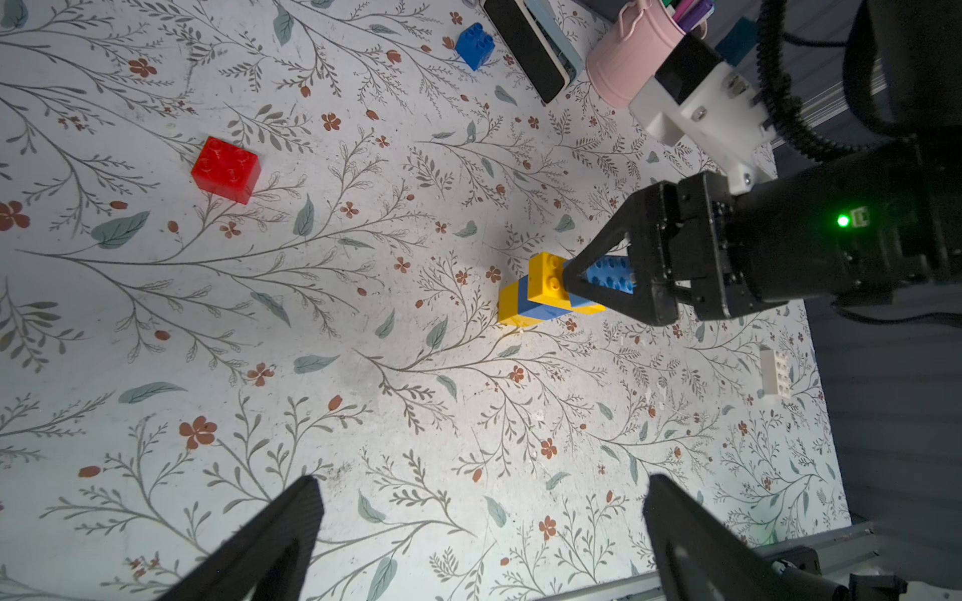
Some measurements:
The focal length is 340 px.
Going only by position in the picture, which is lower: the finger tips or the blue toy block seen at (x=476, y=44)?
the finger tips
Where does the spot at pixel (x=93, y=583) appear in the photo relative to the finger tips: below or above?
below
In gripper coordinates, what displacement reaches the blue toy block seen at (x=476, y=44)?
4 mm left, 157 mm up, 392 mm forward
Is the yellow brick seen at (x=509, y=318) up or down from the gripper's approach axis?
down
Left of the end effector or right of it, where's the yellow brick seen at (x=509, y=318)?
right
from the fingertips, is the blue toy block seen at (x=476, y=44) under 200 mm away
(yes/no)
no
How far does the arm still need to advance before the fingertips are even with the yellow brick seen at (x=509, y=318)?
216 mm
